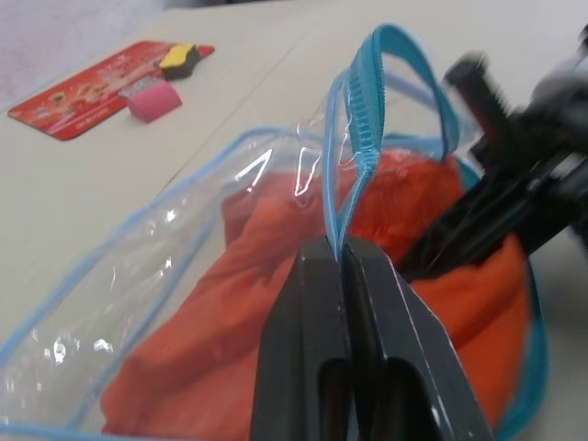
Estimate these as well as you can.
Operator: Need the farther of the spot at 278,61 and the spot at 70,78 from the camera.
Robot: The spot at 70,78.
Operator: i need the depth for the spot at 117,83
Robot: ~54.5 cm.
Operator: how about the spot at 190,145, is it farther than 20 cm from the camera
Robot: Yes.
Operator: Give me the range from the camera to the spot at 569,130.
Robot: ~13.4 cm.
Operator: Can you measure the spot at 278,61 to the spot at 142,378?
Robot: ~44.0 cm.
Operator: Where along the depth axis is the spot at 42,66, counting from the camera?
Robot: ~56.4 cm.
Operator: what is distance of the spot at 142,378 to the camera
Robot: ~16.6 cm.
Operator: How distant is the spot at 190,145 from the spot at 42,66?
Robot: ~38.2 cm.
